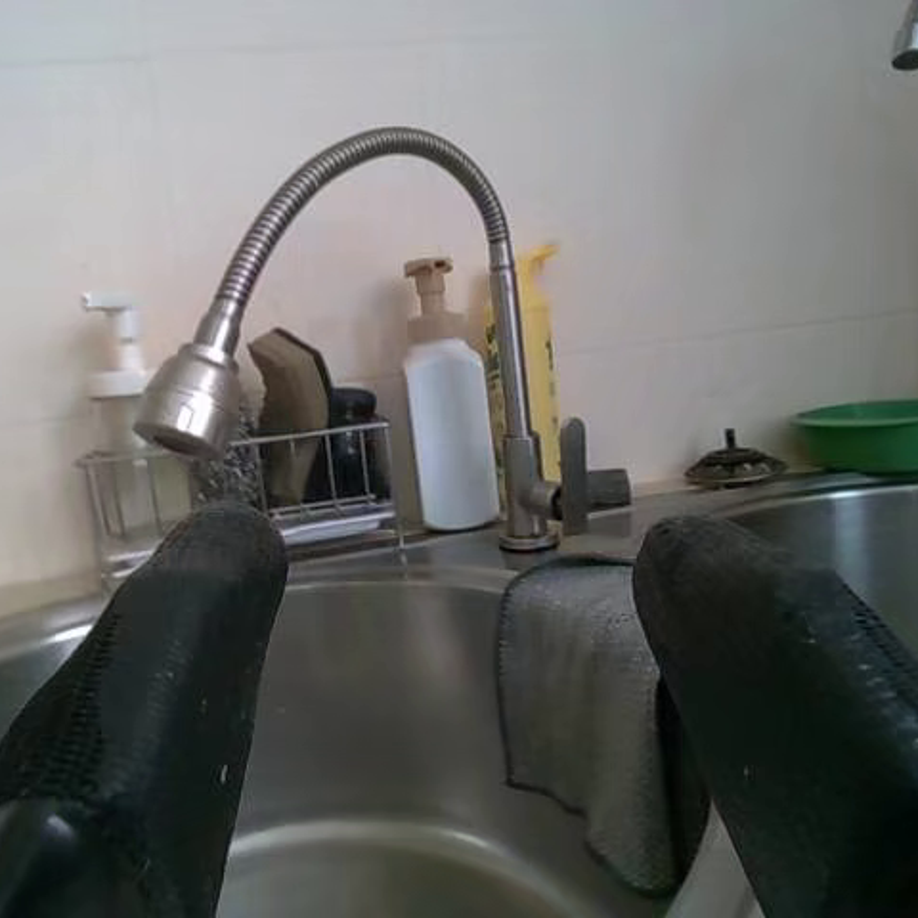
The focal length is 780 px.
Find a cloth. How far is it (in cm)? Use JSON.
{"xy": [580, 708], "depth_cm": 37.1}
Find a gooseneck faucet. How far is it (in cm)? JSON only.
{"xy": [364, 146], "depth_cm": 42.1}
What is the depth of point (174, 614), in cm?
6.8
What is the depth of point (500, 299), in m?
0.508
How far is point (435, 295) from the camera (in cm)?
56.1
